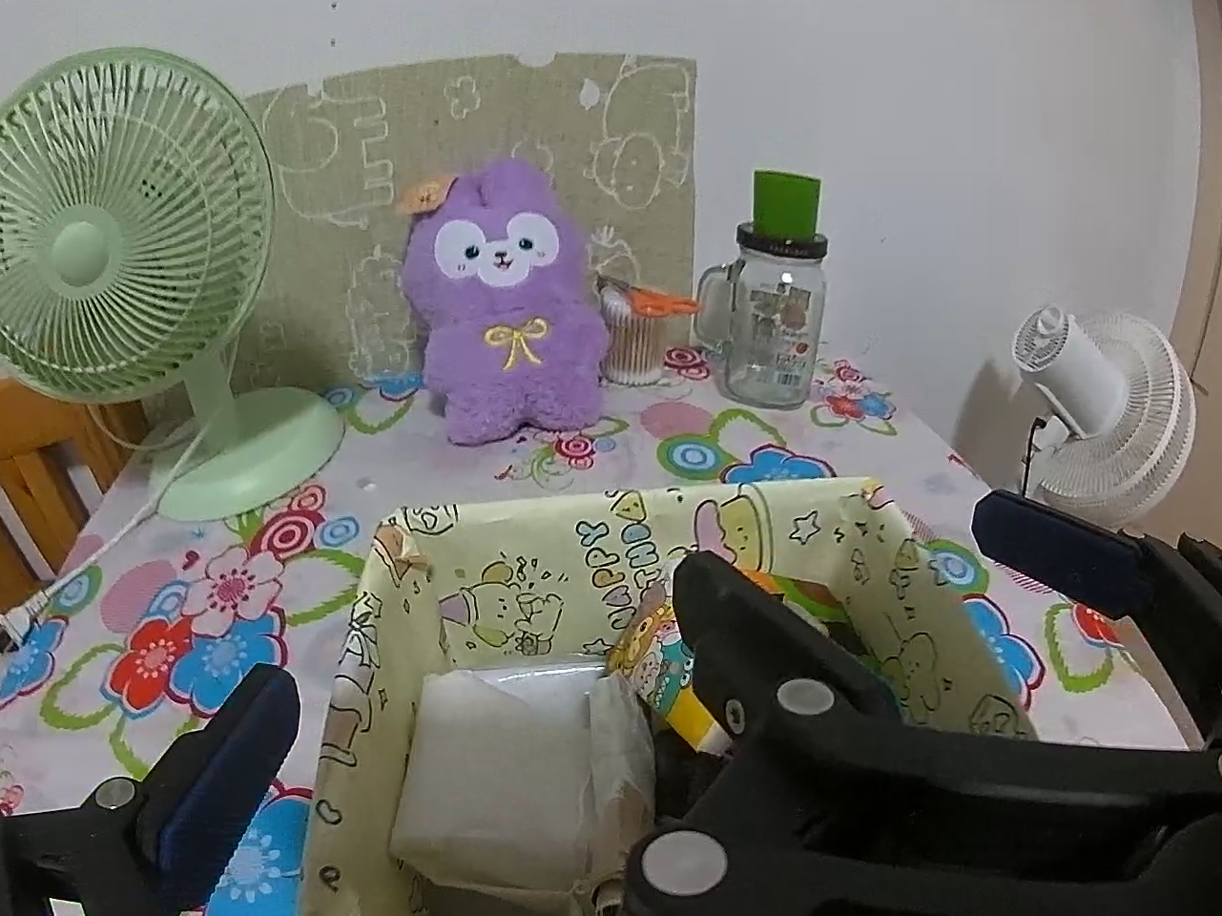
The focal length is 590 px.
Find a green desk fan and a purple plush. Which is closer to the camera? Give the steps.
Green desk fan: at (113, 203), depth ≈ 20.9 cm
Purple plush: at (494, 268), depth ≈ 38.5 cm
Compare the depths: 20.9 < 38.5
Closer to the camera: green desk fan
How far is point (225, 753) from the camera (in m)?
0.080
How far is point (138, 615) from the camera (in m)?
0.298
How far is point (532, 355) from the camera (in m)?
0.393
